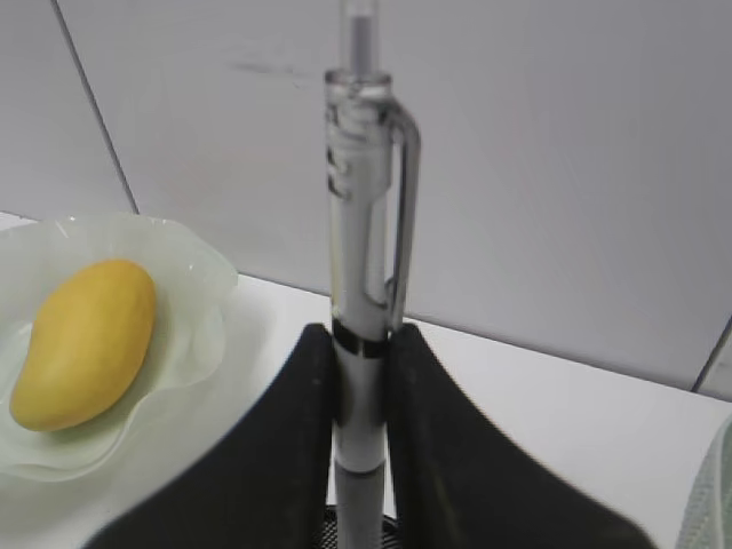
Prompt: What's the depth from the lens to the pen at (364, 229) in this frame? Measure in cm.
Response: 9.5

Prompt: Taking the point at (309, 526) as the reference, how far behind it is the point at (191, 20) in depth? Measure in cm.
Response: 22.4

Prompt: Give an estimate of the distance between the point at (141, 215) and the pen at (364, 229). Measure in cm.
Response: 33.6

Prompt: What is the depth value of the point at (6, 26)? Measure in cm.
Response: 35.1

